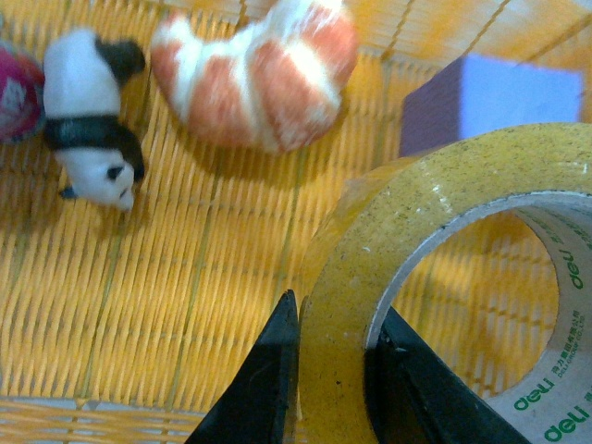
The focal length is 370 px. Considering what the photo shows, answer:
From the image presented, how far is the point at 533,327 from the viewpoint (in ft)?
0.636

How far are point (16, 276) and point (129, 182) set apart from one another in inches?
3.17

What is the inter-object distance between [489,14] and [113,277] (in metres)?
0.244

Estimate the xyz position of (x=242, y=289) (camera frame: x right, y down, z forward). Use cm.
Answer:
(-2.9, 3.4, 20.3)

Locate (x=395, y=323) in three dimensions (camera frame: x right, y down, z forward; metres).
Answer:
(0.023, 0.022, 0.084)

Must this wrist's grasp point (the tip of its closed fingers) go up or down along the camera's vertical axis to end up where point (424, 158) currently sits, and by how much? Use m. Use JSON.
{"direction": "up", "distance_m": 0.036}

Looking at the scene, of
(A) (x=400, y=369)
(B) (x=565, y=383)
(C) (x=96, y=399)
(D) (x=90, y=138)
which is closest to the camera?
(A) (x=400, y=369)

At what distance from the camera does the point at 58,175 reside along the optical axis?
191 mm

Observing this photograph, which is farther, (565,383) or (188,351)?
(188,351)

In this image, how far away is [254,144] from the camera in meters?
0.178

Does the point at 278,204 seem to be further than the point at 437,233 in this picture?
Yes

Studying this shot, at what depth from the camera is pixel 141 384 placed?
0.191 m

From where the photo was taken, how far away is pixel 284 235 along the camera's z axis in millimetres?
206

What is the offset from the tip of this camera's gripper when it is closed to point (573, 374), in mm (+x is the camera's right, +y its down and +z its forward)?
(83, 27, 19)

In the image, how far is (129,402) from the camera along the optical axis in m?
0.190

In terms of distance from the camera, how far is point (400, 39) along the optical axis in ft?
0.693

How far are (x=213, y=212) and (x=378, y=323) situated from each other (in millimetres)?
138

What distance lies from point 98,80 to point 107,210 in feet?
0.224

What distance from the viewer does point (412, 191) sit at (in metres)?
0.080

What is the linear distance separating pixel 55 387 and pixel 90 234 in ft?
0.261

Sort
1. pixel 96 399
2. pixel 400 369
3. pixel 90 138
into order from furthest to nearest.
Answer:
pixel 96 399
pixel 90 138
pixel 400 369

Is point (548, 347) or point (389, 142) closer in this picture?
point (548, 347)

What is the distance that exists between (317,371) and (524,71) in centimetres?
16.4

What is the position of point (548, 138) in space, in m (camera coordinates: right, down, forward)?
(0.055, -0.019, 0.079)

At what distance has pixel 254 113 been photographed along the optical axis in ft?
0.538

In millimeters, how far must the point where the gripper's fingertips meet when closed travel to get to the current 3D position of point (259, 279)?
106

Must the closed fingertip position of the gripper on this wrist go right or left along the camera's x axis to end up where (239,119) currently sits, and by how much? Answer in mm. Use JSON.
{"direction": "left", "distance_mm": 34}
